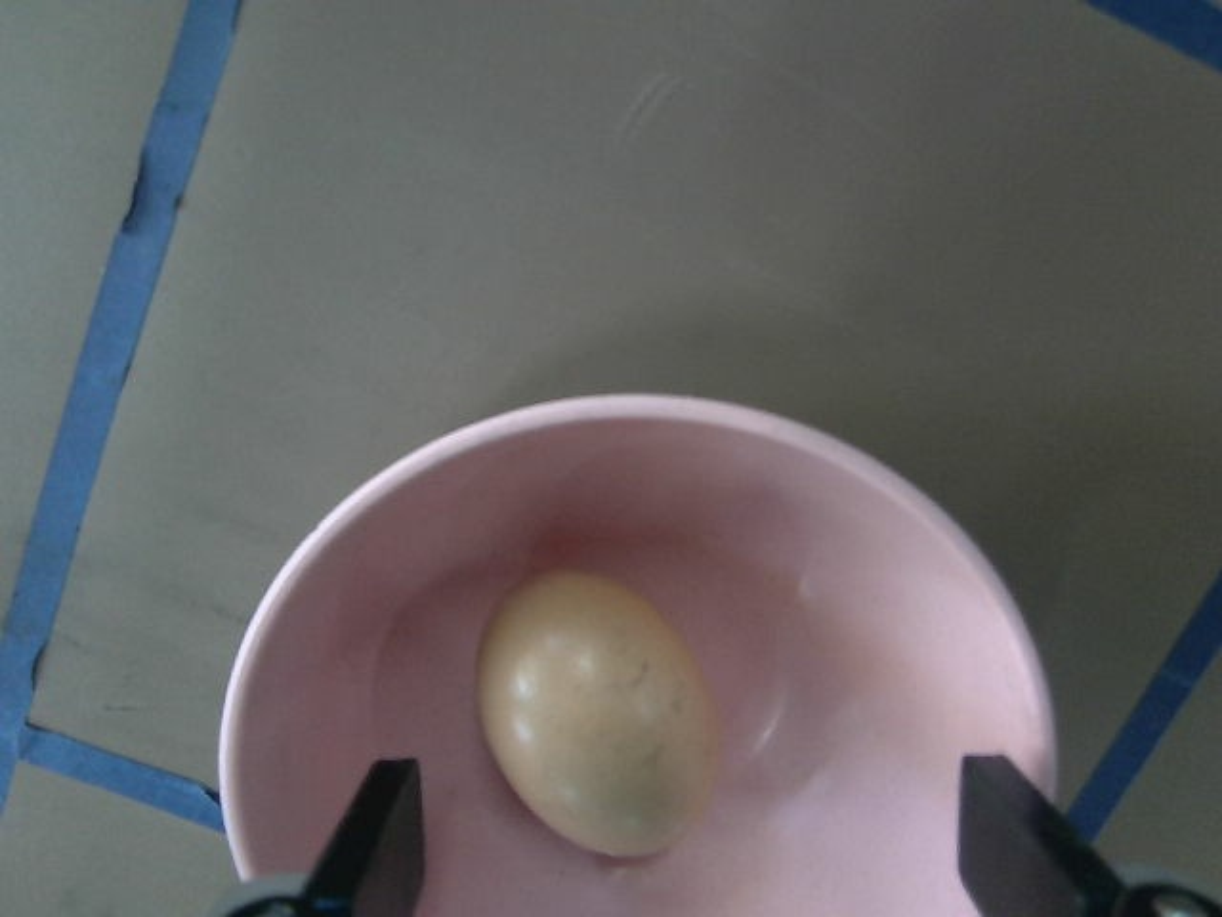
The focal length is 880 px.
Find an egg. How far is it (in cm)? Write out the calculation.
Position in the image: (596, 705)
Edges: (531, 582), (664, 848)
Size in pixels = sqrt((664 - 531)**2 + (848 - 582)**2) = 297 px
True size ~ 5.9 cm
Depth = focal length * true size / size in pixels = 880 * 5.9 / 297 = 17.5 cm
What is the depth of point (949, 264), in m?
0.177
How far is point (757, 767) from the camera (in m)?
0.190
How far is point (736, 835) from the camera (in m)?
0.189
